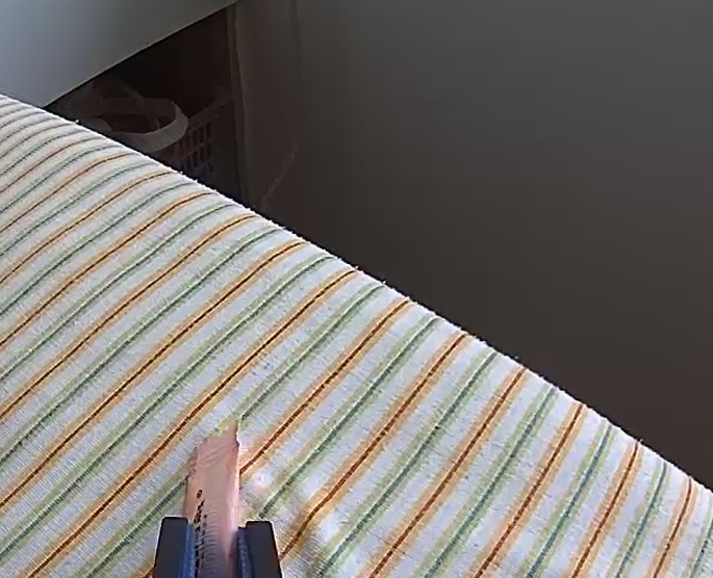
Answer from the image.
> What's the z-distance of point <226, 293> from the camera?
173mm
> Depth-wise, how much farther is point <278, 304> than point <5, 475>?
42mm
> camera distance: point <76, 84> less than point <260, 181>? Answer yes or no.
Yes
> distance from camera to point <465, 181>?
598mm
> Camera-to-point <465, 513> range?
138mm
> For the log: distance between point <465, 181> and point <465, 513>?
490mm
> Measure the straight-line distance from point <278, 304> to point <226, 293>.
15mm
